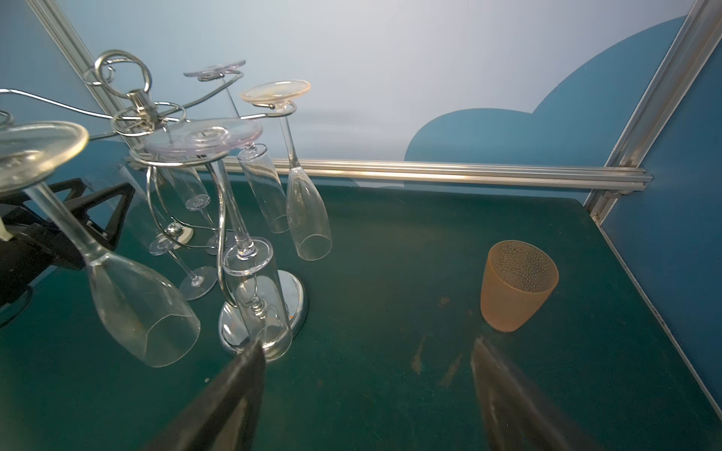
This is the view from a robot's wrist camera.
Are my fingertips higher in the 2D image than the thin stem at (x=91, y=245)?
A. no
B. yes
A.
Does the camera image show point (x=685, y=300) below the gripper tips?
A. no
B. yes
A.
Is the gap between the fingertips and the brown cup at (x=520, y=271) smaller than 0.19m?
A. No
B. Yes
A.
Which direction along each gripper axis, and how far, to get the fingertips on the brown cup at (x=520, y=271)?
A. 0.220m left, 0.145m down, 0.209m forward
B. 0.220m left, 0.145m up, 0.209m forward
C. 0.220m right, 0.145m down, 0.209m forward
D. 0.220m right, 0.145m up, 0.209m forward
C.
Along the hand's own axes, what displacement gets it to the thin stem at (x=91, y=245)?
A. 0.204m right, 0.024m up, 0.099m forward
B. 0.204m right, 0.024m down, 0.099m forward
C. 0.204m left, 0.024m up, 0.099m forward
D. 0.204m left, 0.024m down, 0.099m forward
D.
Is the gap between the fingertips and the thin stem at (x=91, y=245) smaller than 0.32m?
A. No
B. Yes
B.
